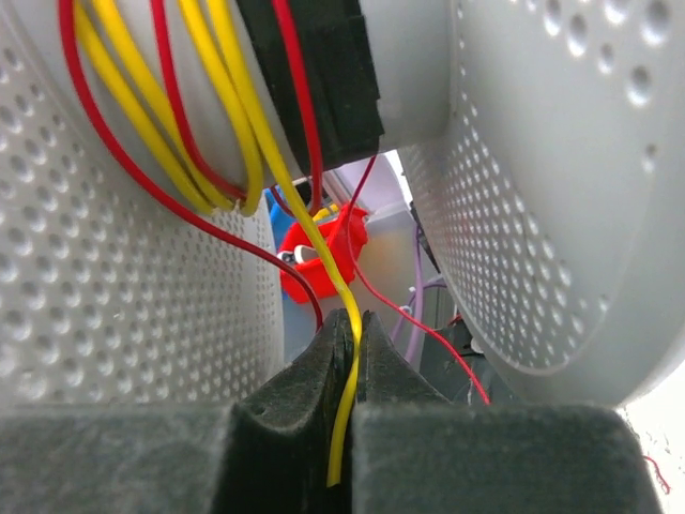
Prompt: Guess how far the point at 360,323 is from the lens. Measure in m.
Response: The camera is 0.127 metres from the point at 360,323.

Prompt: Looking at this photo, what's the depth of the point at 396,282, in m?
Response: Roughly 0.672 metres.

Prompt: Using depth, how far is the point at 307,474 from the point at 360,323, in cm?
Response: Roughly 7.3 centimetres in a straight line.

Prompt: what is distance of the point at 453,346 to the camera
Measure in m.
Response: About 0.522 metres from the camera.

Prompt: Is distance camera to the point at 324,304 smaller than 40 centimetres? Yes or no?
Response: no

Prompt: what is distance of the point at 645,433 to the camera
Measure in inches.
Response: 13.6 inches.

